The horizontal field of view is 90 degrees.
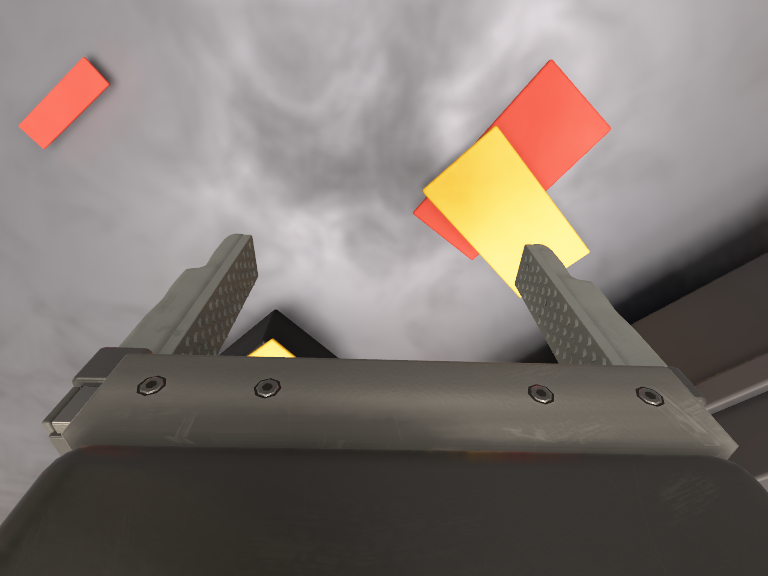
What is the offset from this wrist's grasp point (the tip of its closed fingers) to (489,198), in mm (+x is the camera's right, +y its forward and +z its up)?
(57, 53, 38)

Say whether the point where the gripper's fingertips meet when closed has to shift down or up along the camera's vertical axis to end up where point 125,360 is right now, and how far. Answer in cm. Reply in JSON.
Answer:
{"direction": "down", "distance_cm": 2.6}

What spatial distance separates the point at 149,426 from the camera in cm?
6.2

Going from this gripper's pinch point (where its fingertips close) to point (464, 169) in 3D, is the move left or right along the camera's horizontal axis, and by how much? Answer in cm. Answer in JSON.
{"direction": "right", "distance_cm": 4.1}

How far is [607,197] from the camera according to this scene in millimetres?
222

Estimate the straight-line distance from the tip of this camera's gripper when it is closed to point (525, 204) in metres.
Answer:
0.101

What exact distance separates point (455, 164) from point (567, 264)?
0.318 ft

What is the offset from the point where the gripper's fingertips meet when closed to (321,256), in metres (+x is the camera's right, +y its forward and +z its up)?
(-0.041, 0.079, 0.008)

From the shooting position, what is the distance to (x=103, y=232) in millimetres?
233

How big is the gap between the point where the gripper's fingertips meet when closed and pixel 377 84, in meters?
0.093

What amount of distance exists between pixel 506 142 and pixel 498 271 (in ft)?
0.255

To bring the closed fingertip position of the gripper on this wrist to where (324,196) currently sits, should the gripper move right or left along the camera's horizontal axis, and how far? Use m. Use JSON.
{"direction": "left", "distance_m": 0.036}

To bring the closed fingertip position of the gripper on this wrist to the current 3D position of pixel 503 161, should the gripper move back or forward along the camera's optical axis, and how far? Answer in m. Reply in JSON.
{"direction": "forward", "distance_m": 0.041}

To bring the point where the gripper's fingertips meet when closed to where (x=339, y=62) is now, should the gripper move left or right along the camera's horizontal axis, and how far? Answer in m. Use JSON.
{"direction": "left", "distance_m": 0.023}

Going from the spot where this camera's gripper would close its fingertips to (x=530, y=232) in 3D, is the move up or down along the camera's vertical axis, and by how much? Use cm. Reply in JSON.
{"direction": "up", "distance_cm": 2.1}

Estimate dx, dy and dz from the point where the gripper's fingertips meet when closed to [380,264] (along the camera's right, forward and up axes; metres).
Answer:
(-0.004, 0.082, 0.003)

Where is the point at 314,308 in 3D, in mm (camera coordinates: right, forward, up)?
(-48, 264, -14)

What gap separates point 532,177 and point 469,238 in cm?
4.7

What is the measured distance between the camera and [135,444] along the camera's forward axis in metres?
0.062

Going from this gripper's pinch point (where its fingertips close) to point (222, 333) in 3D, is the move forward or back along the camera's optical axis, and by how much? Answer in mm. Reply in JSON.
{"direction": "back", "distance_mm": 36}
